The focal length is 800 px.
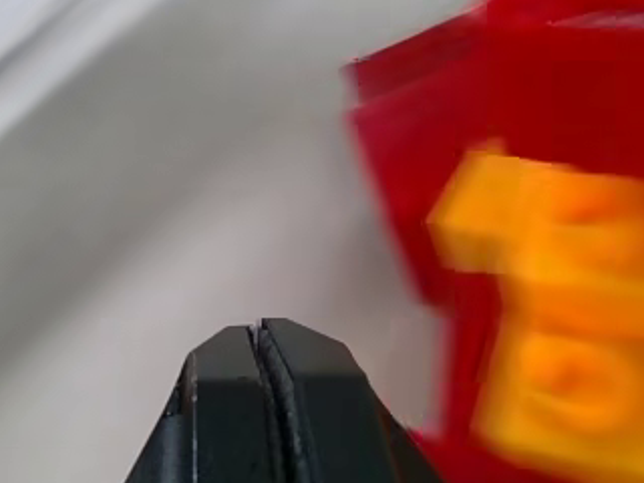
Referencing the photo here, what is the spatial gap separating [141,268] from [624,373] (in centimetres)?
13.5

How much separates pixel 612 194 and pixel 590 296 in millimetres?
14

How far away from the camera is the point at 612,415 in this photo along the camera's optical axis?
3.64 inches

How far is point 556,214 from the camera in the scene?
10.5 cm

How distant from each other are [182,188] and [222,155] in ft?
0.05

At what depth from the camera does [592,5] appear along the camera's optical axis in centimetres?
9.2

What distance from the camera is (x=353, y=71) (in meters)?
0.19

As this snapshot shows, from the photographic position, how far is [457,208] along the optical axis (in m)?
0.12

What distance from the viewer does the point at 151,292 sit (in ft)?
0.65

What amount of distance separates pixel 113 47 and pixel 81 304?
0.12 m

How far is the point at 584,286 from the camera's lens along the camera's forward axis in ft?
0.32

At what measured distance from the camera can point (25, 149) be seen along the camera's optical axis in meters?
0.27

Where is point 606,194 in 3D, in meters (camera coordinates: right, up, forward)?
(0.035, 0.006, 0.105)

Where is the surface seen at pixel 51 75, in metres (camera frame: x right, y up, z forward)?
(-0.103, 0.063, 0.295)

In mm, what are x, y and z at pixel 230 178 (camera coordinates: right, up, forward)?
(-25, 17, 213)

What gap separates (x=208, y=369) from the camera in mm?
78
